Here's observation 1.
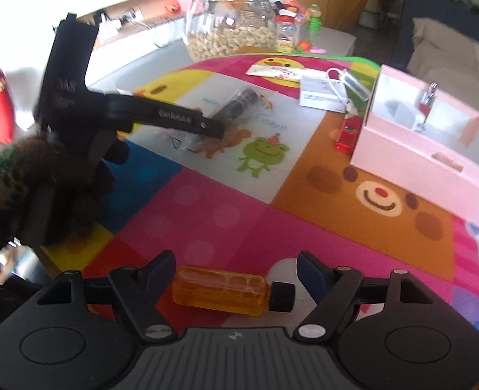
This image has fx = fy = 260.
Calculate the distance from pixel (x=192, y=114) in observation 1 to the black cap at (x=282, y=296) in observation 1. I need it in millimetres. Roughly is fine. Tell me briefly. Somewhere around 155 mm.
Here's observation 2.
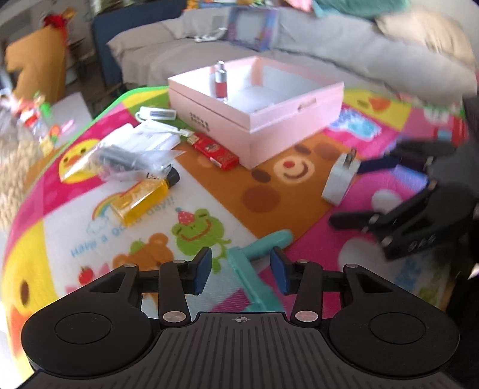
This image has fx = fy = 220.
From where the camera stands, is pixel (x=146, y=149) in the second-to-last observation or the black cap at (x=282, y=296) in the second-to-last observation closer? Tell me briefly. The black cap at (x=282, y=296) in the second-to-last observation.
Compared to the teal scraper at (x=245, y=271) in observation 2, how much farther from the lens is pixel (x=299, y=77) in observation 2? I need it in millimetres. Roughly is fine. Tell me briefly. About 186 mm further away.
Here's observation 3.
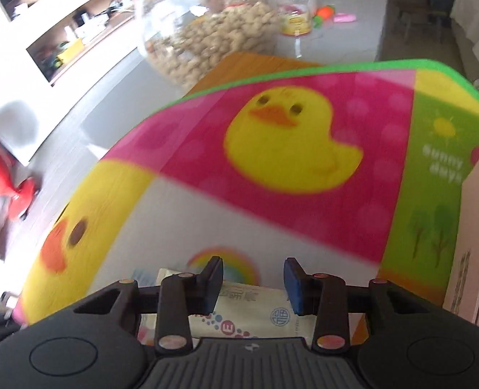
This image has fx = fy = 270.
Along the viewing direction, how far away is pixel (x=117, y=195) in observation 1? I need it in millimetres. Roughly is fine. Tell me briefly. About 237 mm from the camera.
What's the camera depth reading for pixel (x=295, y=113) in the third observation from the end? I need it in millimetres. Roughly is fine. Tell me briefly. Somewhere near 338 mm.
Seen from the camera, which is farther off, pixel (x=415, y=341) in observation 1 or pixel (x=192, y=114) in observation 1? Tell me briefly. Farther: pixel (x=192, y=114) in observation 1
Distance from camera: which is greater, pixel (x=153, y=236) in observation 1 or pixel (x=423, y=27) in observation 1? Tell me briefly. Pixel (x=423, y=27) in observation 1 sits farther back.
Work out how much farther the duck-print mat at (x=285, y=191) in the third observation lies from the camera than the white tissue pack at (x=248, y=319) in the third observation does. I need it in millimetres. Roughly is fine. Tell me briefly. Just about 43 mm.
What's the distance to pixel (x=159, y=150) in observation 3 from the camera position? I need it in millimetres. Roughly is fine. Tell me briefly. Somewhere near 250 mm.
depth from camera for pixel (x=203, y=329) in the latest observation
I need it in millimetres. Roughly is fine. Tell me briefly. The depth is 159 mm.
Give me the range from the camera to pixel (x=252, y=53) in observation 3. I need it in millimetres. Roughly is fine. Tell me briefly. 342 mm from the camera.
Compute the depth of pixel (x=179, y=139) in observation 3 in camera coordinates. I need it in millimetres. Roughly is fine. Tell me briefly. Pixel (x=179, y=139) in observation 3 sits about 252 mm away.
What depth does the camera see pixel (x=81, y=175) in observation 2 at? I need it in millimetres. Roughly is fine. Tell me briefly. Estimated at 257 mm.
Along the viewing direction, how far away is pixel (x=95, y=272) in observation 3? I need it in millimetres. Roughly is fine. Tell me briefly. Around 198 mm.
